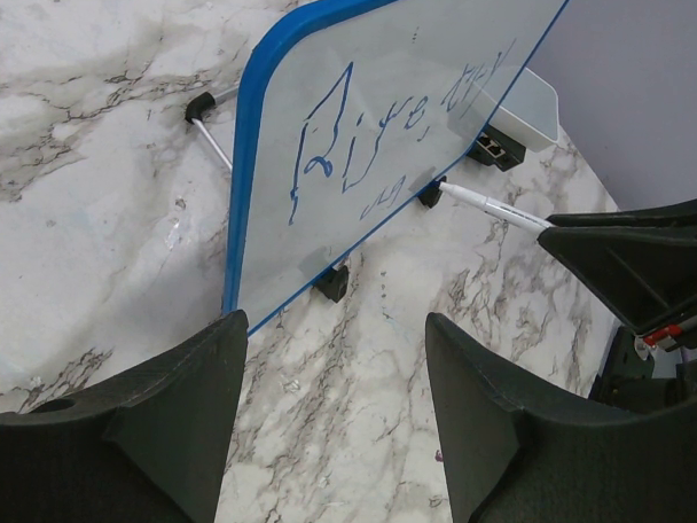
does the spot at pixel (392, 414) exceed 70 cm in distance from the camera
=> No.
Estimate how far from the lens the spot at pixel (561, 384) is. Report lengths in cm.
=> ~45.9 cm.
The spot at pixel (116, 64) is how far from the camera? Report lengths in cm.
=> ~30.0 cm.
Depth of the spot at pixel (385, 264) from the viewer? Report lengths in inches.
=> ~14.9 in.
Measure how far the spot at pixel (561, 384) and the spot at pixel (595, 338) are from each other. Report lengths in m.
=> ~0.091 m.
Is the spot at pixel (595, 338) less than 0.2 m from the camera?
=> No.
